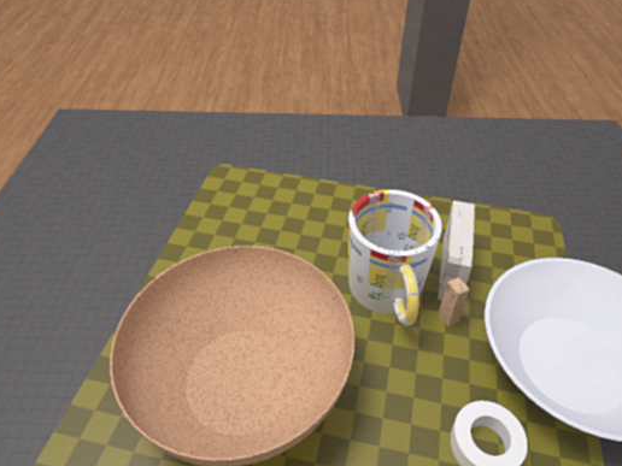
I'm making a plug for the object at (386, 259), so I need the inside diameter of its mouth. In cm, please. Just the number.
7.6
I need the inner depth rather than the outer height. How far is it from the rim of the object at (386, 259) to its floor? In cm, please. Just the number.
9.1
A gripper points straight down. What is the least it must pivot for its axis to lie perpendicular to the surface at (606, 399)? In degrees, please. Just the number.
0
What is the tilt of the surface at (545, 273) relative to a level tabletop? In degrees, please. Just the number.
52
